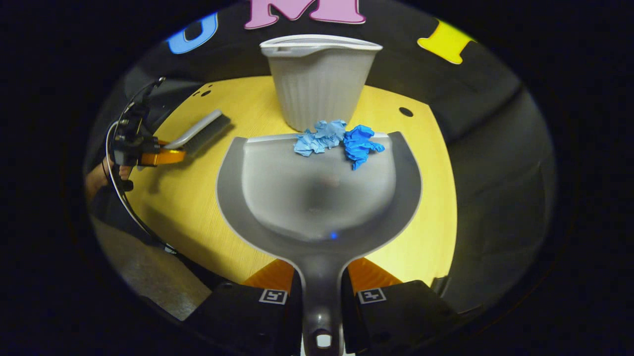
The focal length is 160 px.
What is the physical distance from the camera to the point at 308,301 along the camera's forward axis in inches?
2.95

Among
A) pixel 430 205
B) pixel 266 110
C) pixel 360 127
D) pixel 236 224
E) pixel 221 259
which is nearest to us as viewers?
pixel 236 224

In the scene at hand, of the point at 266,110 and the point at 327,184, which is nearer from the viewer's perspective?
the point at 327,184

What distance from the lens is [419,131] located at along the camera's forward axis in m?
0.38

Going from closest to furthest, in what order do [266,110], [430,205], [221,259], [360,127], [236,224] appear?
[236,224] → [360,127] → [221,259] → [430,205] → [266,110]

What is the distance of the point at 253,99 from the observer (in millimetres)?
431

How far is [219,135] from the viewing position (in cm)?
35.6

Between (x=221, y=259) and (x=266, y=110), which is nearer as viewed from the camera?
(x=221, y=259)

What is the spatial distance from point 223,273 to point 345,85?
0.45m

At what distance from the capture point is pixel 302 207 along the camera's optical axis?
0.549ft

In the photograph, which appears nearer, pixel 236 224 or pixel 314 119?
pixel 236 224

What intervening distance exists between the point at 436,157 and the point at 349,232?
374 millimetres

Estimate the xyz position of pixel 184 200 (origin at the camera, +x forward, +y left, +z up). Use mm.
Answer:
(270, 311, -49)

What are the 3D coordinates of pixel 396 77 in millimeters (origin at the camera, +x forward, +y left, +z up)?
(375, -265, 402)

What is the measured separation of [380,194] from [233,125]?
419 mm

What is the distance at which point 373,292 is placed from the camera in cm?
6.4

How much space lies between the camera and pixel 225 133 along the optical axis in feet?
1.18

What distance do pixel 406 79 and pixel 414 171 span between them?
0.48 m

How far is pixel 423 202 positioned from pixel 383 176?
0.667 ft

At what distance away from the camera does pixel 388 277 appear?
0.269ft

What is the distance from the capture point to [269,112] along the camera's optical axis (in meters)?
0.39

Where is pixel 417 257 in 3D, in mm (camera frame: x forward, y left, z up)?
(241, -202, -173)

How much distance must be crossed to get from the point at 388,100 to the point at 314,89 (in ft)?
1.17
